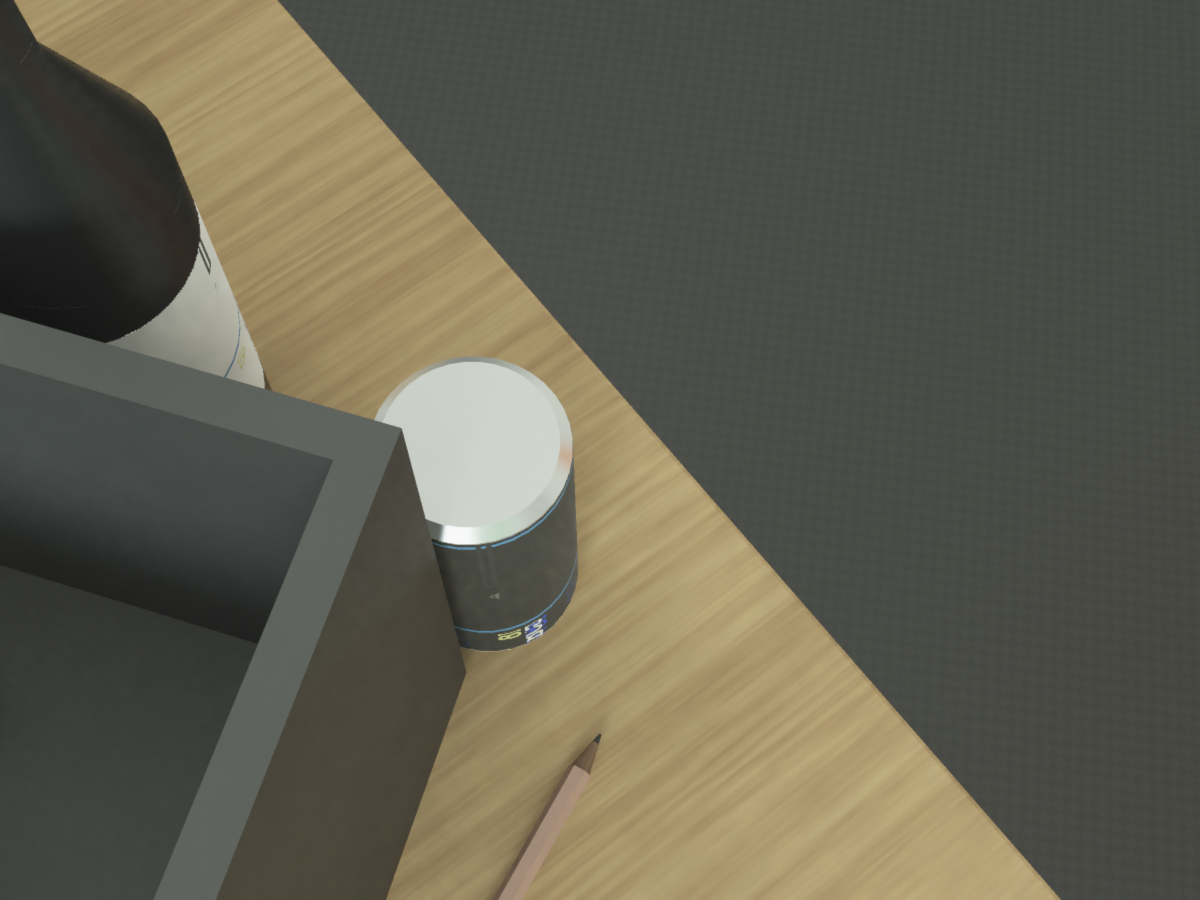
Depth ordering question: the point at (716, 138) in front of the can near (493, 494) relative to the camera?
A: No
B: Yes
A
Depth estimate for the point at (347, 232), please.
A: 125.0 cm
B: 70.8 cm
B
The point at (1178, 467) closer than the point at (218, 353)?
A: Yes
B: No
B
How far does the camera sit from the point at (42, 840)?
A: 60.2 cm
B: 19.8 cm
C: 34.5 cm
A
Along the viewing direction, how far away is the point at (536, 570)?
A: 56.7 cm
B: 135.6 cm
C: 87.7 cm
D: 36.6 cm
A
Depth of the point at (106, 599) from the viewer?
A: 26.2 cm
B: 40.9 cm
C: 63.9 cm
C
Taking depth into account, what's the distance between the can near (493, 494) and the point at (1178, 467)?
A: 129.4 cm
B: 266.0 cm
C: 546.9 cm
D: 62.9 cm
A
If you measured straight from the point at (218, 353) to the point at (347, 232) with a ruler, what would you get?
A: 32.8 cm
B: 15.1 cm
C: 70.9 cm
B
